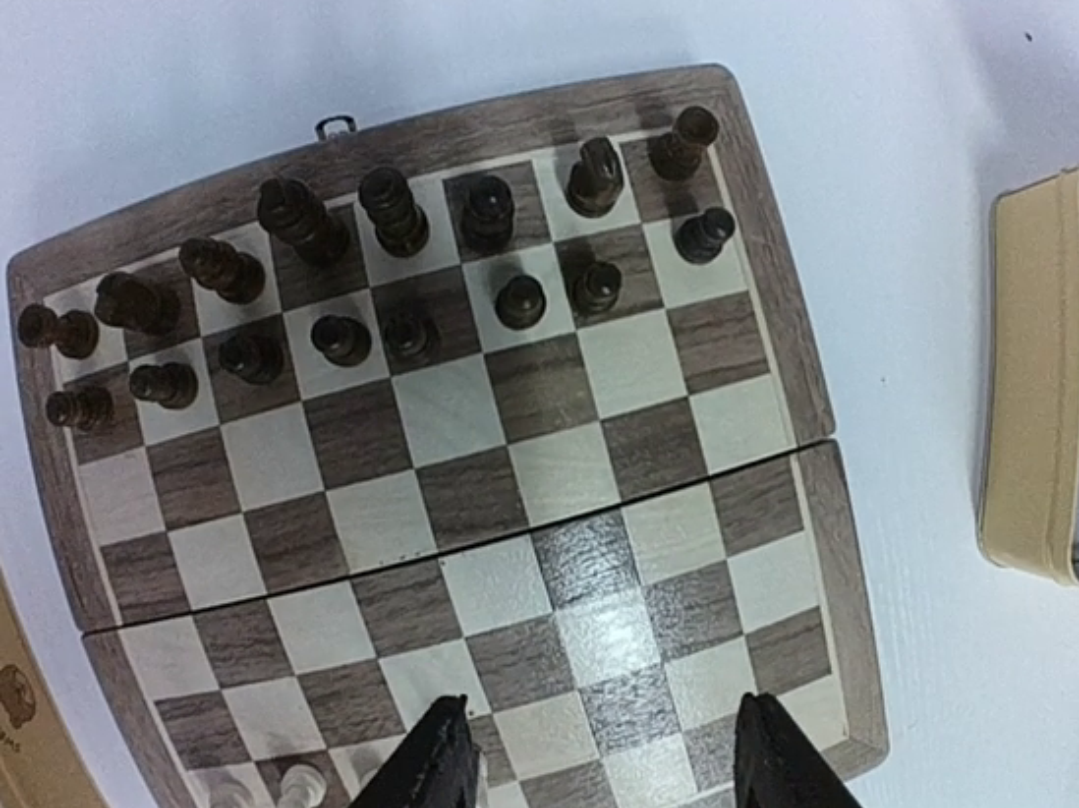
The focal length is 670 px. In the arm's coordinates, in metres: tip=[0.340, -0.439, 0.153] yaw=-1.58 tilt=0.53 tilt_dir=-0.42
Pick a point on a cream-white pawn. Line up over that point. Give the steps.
Cream-white pawn: at (303, 787)
Where the gripper would land: (525, 562)
Error right in the image ≈ -0.080 m
Error up in the image ≈ -0.081 m
Image right, in the arm's axes = (cos(yaw), sin(yaw)) = (cos(-1.58), sin(-1.58)) = (-0.009, -1.000)
Image up, in the arm's axes = (-sin(yaw), cos(yaw)) = (1.000, -0.009)
Move = error right * image right + error up * image up = -0.080 * (-0.009, -1.000) + (-0.081) * (1.000, -0.009) = (-0.080, 0.081) m
New position = tip + move = (0.340, -0.439) + (-0.080, 0.081) = (0.260, -0.358) m
Length of the move = sqrt((-0.080)^2 + 0.081^2) = 0.114 m
Lined up to begin with (within 0.02 m)? 0.114 >= 0.02, so no
